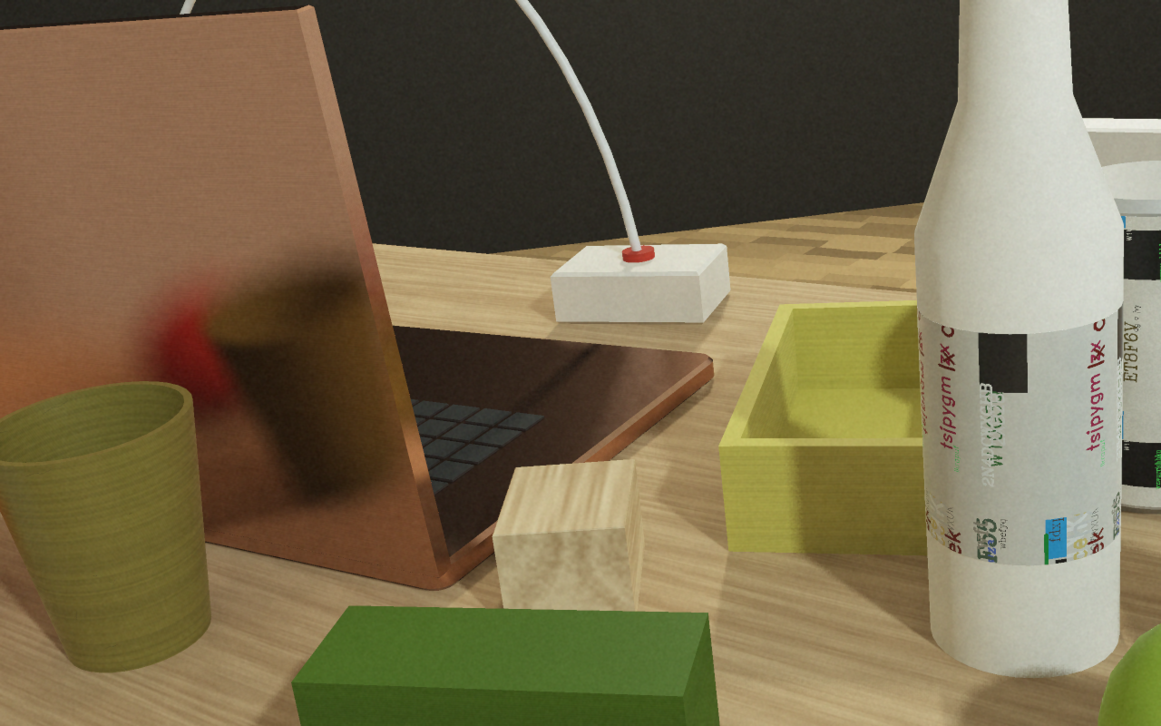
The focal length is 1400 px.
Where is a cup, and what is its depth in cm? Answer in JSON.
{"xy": [111, 520], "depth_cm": 48.5}
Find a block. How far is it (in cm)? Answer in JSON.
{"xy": [571, 537], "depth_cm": 49.2}
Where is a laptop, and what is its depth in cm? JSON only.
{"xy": [271, 299], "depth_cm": 51.1}
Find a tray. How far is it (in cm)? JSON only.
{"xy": [829, 397], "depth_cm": 66.7}
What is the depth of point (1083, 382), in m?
0.41
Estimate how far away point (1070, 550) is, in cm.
42.5
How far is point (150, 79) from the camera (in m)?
0.49
